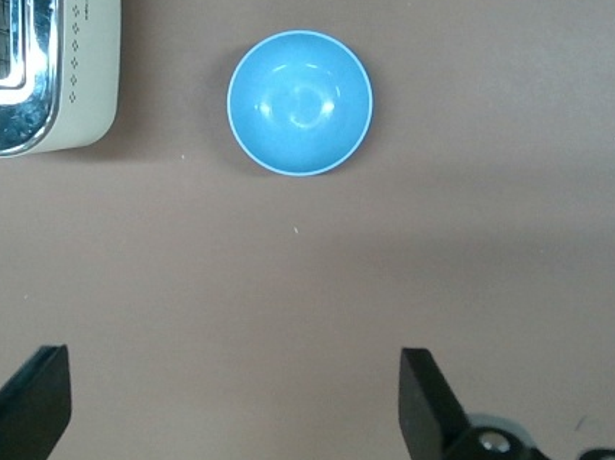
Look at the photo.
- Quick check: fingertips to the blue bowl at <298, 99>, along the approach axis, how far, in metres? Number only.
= 0.400
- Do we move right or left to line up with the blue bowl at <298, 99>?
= right
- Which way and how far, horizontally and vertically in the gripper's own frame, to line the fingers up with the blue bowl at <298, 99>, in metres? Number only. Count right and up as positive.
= 0.039, 0.097
